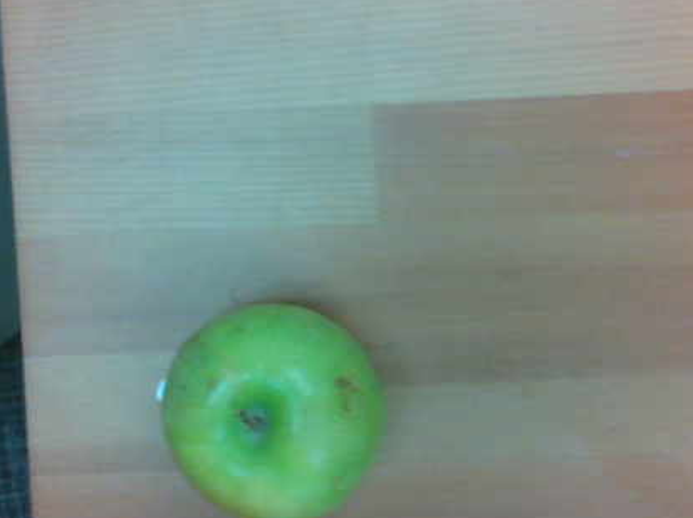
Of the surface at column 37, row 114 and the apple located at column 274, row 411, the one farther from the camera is the surface at column 37, row 114.
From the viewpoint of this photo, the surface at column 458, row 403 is 366 mm away.
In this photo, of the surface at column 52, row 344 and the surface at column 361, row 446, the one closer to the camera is the surface at column 361, row 446.
